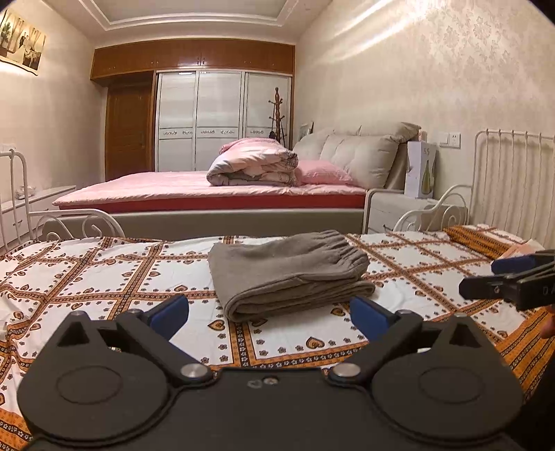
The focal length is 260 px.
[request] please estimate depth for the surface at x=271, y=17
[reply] 2.84 m
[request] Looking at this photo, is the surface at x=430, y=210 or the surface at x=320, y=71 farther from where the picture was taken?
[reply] the surface at x=320, y=71
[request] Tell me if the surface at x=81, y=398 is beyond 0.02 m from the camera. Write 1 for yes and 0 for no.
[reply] 1
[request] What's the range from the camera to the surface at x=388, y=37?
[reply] 1.44 m
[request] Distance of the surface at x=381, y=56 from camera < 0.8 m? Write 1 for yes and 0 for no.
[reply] 0
